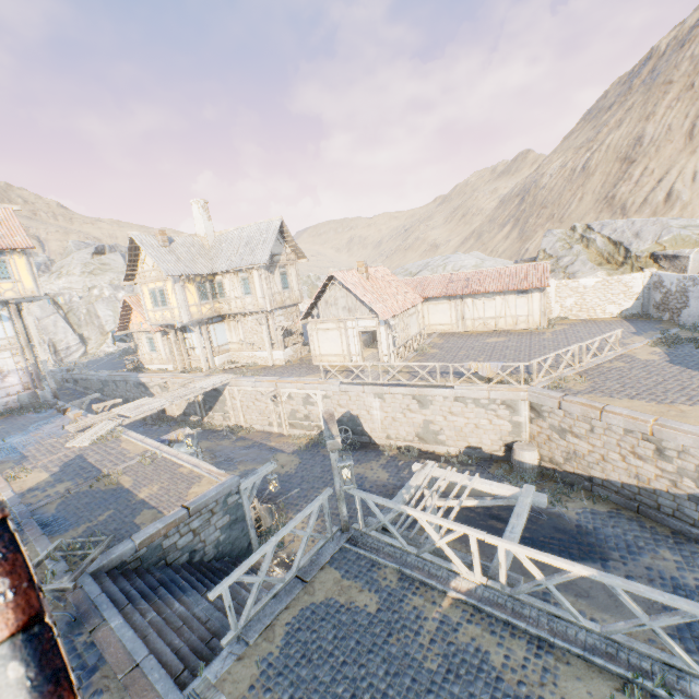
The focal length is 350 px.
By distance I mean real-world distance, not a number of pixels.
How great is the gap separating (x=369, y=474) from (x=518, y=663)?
36.4 feet

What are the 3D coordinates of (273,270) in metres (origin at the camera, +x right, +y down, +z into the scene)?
(-5.24, -5.46, 24.11)

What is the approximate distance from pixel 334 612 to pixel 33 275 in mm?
27587

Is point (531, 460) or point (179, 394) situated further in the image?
point (179, 394)

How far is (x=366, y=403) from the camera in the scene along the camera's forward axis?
1833 centimetres

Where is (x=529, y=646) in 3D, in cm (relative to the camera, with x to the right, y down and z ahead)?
(271, 447, 527)

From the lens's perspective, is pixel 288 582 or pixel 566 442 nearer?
pixel 288 582

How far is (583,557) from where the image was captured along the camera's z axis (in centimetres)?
1034

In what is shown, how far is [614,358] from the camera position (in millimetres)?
16953

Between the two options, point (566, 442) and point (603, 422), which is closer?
point (603, 422)

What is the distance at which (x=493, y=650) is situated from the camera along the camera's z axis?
5281 mm

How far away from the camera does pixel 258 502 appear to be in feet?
44.8

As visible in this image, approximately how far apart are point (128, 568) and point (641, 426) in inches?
597

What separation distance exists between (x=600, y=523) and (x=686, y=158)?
55.3m

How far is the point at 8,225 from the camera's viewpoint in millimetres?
22297

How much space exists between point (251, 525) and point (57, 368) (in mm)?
36851

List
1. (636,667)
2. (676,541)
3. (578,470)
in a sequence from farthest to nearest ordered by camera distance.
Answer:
(578,470)
(676,541)
(636,667)

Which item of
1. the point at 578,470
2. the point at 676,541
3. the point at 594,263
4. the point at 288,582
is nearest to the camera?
the point at 288,582

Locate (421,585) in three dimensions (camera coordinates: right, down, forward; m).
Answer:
(1.33, 4.39, 6.49)

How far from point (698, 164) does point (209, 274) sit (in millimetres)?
56978

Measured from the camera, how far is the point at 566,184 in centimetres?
6094

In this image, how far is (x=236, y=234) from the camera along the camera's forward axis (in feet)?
83.4

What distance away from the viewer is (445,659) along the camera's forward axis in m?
5.25
